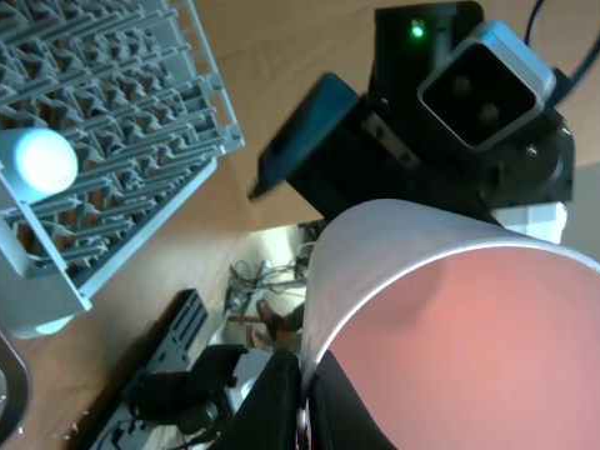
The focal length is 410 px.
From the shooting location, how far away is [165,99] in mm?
688

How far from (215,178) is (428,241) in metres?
0.813

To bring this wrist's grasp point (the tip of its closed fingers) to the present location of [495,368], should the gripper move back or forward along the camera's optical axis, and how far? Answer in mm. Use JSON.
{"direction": "forward", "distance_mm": 21}

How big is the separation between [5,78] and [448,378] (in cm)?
49.6

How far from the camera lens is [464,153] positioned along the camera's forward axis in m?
0.208

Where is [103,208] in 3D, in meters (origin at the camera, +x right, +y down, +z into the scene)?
(-0.254, -0.022, 0.523)

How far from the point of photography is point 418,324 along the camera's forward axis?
13.6cm

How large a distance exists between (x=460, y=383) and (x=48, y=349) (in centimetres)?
44.8

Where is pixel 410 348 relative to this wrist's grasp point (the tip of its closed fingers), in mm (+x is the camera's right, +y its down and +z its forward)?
(38, 7, 39)

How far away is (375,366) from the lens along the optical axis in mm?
133

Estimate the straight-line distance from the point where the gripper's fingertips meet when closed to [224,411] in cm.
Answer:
39.0

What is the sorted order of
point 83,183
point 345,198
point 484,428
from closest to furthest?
point 484,428
point 345,198
point 83,183

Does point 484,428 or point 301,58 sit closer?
point 484,428

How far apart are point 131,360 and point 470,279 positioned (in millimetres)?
524

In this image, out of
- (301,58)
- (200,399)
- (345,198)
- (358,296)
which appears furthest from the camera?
(301,58)

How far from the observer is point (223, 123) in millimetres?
880

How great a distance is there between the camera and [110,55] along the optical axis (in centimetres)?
58.2

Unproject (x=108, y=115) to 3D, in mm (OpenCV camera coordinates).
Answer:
(-259, -147, 545)

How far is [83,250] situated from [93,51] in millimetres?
274

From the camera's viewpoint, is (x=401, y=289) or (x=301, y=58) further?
(x=301, y=58)

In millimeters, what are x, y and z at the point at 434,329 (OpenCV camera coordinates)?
(44, 34, 132)

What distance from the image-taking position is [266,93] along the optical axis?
33.70 inches

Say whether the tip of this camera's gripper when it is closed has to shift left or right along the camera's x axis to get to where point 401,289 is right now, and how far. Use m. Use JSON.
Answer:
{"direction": "right", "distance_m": 0.036}

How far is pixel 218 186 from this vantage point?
2.833ft

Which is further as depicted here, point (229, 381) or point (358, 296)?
point (229, 381)

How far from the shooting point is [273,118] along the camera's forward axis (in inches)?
34.46

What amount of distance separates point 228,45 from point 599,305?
2.828 feet
